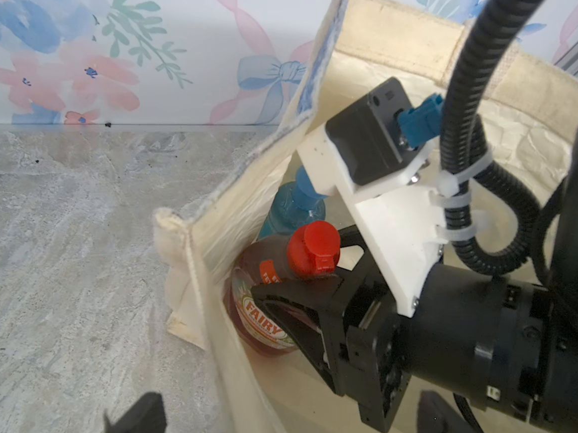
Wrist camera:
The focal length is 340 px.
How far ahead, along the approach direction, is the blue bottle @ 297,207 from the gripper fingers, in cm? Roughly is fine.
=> approx. 18 centimetres
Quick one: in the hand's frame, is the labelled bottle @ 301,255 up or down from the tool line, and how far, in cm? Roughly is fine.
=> 3 centimetres down
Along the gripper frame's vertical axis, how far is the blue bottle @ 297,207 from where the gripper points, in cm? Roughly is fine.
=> 3 centimetres down
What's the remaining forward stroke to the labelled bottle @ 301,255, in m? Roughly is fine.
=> approx. 0.11 metres
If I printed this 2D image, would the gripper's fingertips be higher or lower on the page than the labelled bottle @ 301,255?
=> lower
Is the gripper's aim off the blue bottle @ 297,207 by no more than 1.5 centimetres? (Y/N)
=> N
